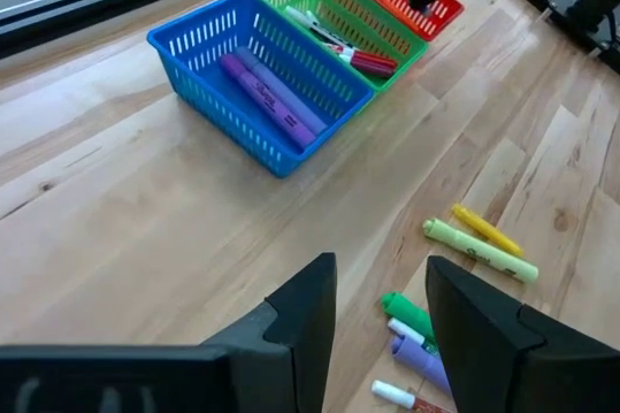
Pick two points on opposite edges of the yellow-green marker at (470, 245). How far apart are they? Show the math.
Actual size ≈ 12.1 cm
Edges: (423, 223), (537, 277)
Size in pixels = √((537 − 423)² + (277 − 223)²) = 126 px
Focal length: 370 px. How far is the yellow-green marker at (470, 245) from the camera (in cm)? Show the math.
Distance from the camera = focal length × actual size ÷ size in pixels = 370 × 12.1 ÷ 126 = 35.5 cm
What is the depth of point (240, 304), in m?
0.27
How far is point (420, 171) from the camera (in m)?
0.39
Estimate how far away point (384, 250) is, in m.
0.33
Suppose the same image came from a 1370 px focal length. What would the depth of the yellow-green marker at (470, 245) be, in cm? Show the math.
Distance from the camera = focal length × actual size ÷ size in pixels = 1370 × 12.1 ÷ 126 = 131.6 cm
